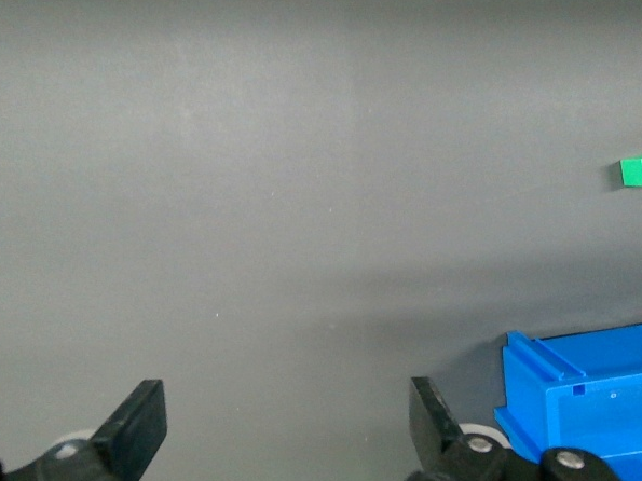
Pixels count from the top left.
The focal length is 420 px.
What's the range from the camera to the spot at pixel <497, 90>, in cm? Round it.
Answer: 54 cm or so.
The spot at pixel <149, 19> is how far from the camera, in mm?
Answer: Around 512 mm.
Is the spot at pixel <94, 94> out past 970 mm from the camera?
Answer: nope
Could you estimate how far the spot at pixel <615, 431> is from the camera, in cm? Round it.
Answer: It's roughly 61 cm from the lens.
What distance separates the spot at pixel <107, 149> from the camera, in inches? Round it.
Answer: It's 21 in away.
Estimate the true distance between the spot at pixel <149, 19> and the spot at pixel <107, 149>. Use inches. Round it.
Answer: I'd say 7 in.
